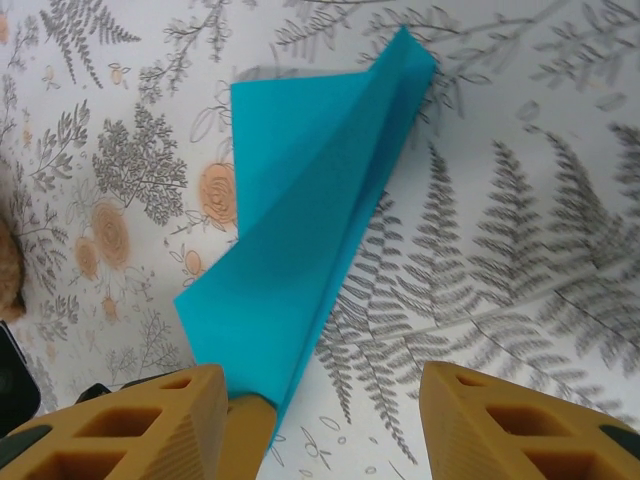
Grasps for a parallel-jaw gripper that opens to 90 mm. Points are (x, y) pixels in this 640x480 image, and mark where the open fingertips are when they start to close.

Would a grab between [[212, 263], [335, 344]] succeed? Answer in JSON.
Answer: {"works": true}

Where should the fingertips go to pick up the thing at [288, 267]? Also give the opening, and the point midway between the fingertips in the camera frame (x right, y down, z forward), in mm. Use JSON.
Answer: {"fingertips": [[301, 149], [394, 214]], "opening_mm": 39, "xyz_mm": [8, -19, 126]}

